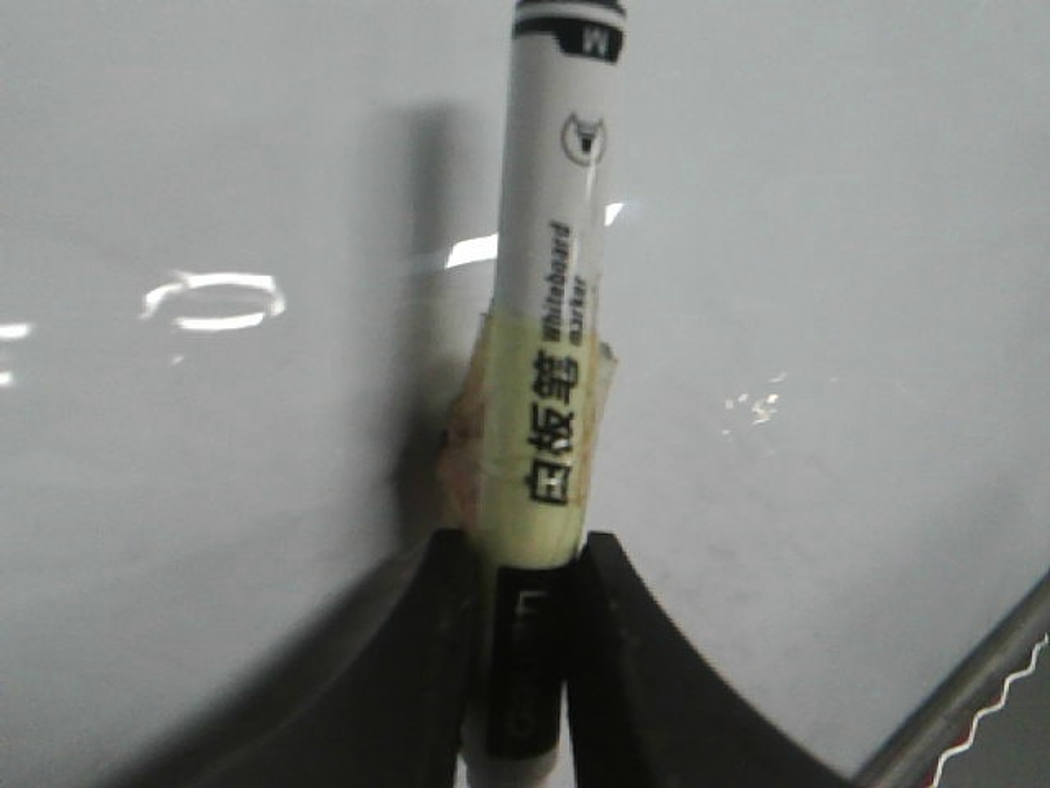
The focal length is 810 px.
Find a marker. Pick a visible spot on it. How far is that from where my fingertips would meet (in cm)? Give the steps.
Where the fingertips would meet: at (523, 591), depth ≈ 11.6 cm
Marker: at (542, 348), depth ≈ 9.7 cm
Ahead = object depth − fingertip depth = 9.7 − 11.6 = -1.9 cm
Right of the fingertips ≈ 0.2 cm
Down from the fingertips ≈ -3.4 cm
Straight-line distance = √(ahead² + right² + down²) = √((-1.9)² + 0.2² + (-3.4)²) = 3.9 cm
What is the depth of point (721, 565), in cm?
17.3
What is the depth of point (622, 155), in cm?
14.2
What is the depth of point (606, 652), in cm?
8.5
